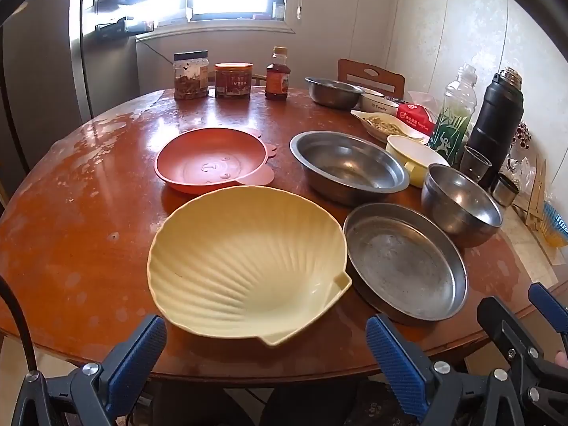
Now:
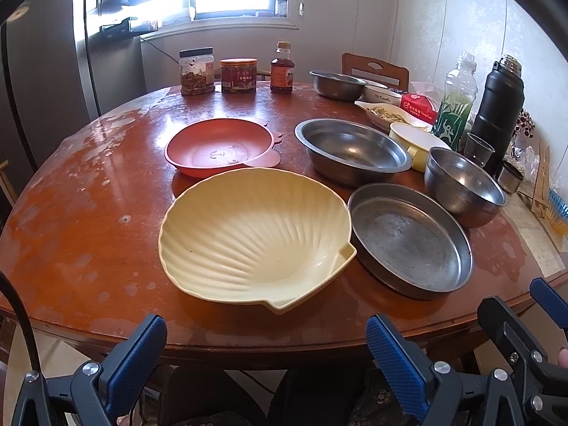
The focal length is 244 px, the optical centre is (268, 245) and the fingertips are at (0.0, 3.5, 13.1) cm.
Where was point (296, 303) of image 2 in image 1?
[289, 338]
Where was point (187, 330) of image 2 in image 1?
[179, 360]
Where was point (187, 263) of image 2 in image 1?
[177, 290]
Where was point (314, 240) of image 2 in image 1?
[308, 266]
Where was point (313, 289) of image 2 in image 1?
[307, 324]
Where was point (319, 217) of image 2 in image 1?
[314, 242]
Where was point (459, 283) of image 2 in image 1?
[453, 309]
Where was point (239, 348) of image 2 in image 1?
[232, 379]
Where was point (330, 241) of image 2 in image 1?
[325, 267]
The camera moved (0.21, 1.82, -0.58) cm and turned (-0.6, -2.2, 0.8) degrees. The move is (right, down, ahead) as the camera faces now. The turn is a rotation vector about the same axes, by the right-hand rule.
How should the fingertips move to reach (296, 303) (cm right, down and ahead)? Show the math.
Same point in image 1: (289, 338)
Lens distortion: too large to triangulate
Depth ~ 14.1 cm
Right of the camera = (x - centre x) * depth / focal length = (296 - 268) * 14.1 / 244 = 1.6 cm
Down from the camera = (y - centre y) * depth / focal length = (303 - 245) * 14.1 / 244 = 3.4 cm
Offset = (right, down, depth) - fingertips = (1.6, 3.4, 14.1) - (0.0, 3.5, 13.1) = (1.6, -0.1, 1.0) cm
Would the fingertips close on that exact spot? maybe
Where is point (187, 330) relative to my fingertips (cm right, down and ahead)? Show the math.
Same point in image 1: (179, 360)
Lens distortion: too large to triangulate
Depth ~ 15.0 cm
Right of the camera ~ -5.4 cm
Down from the camera ~ 5.6 cm
Offset = (right, down, depth) - fingertips = (-5.4, 5.6, 15.0) - (0.0, 3.5, 13.1) = (-5.4, 2.1, 1.9) cm
Would the fingertips close on that exact spot? no
